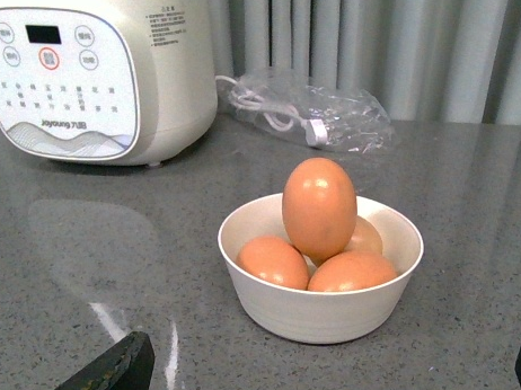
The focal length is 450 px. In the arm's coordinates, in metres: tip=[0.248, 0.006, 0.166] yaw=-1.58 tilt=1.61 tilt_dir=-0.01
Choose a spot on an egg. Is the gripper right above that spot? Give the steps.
Egg: pixel (318, 194)
Spot straight below the gripper: below the image
Offset right in the image ~ 0.006 m
Offset up in the image ~ 0.146 m
Image right, in the arm's axes = (cos(yaw), sin(yaw)) = (cos(-1.58), sin(-1.58)) = (-0.009, -1.000)
Image up, in the arm's axes = (-sin(yaw), cos(yaw)) = (1.000, -0.009)
Move = offset right * image right + offset up * image up = 0.006 * (-0.009, -1.000) + 0.146 * (1.000, -0.009) = (0.146, -0.007) m
Target = tip + move = (0.248, 0.006) + (0.146, -0.007) = (0.394, -0.001) m
Length of the move = sqrt(0.146**2 + (-0.007)**2) = 0.146 m
Lined up (within 0.02 m)? 0.146 >= 0.02, so no
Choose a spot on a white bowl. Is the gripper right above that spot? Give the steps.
White bowl: pixel (301, 316)
Spot straight below the gripper: below the image
Offset right in the image ~ -0.004 m
Offset up in the image ~ 0.109 m
Image right, in the arm's axes = (cos(yaw), sin(yaw)) = (cos(-1.58), sin(-1.58)) = (-0.009, -1.000)
Image up, in the arm's axes = (-sin(yaw), cos(yaw)) = (1.000, -0.009)
Move = offset right * image right + offset up * image up = -0.004 * (-0.009, -1.000) + 0.109 * (1.000, -0.009) = (0.109, 0.003) m
Target = tip + move = (0.248, 0.006) + (0.109, 0.003) = (0.357, 0.009) m
Length of the move = sqrt(0.109**2 + 0.003**2) = 0.109 m
Lined up (within 0.02 m)? 0.109 >= 0.02, so no
